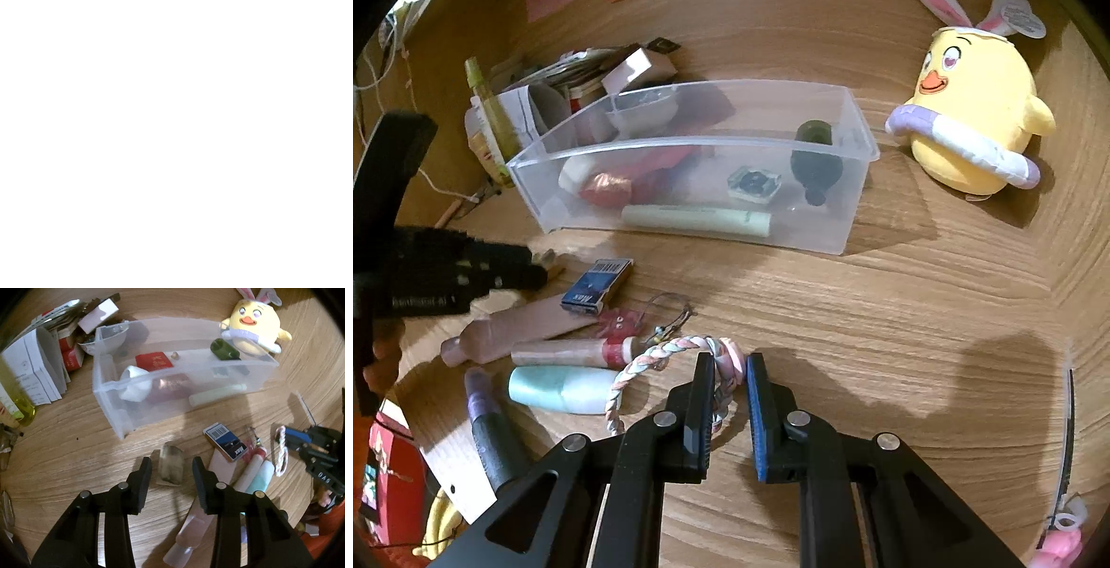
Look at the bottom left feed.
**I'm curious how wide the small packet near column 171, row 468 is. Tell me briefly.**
About 1.0 inches, judging by the image.

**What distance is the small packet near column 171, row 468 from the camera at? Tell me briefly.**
Depth: 4.7 inches.

